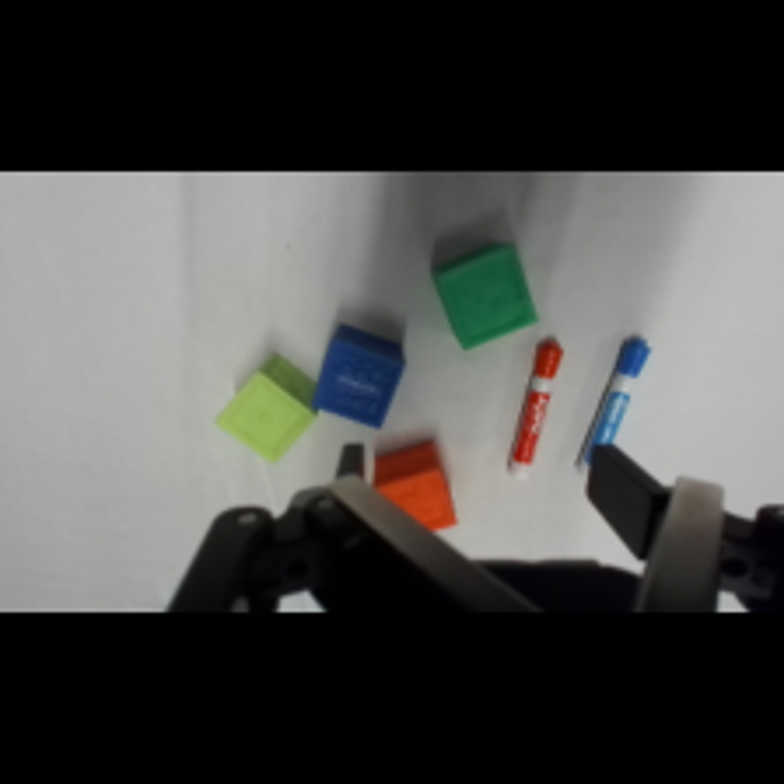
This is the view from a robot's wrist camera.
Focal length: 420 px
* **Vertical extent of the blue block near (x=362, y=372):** 53 millimetres.
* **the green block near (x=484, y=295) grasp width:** 54 millimetres.
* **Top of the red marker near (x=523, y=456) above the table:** 16 millimetres.
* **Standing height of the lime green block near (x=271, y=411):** 51 millimetres.
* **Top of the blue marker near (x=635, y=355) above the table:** 15 millimetres.
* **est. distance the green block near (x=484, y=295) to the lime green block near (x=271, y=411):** 178 millimetres.
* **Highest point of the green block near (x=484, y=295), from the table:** 52 millimetres.
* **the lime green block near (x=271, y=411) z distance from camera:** 320 millimetres.
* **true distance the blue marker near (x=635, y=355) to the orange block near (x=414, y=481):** 209 millimetres.
